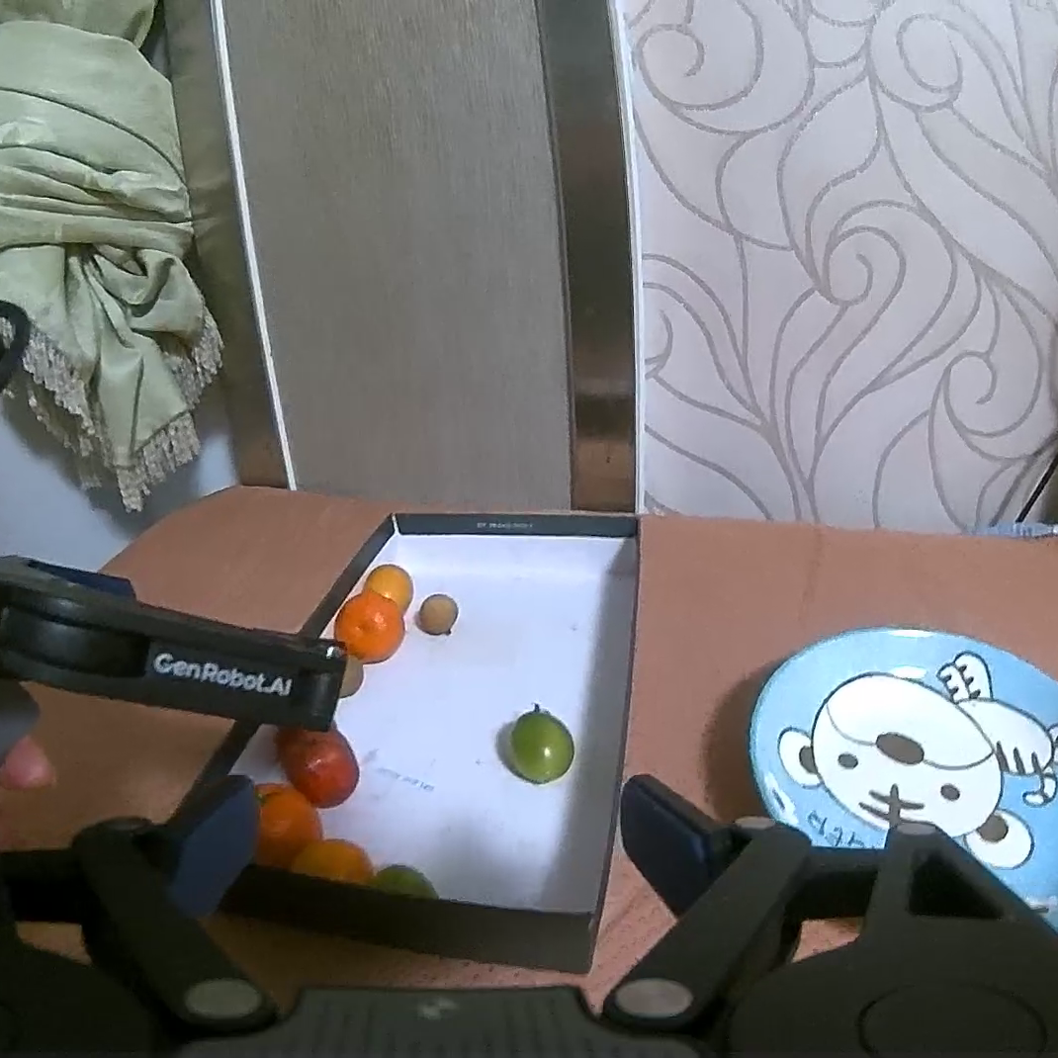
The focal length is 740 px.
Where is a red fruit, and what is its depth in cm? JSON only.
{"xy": [316, 760], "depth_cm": 31.6}
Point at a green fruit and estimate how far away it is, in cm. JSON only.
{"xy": [541, 748], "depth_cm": 32.2}
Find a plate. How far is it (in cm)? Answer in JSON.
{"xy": [876, 730], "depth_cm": 32.2}
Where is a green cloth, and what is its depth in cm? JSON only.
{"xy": [63, 212], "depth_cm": 48.3}
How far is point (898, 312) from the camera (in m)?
0.503
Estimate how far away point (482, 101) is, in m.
0.475
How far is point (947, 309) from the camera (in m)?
0.483
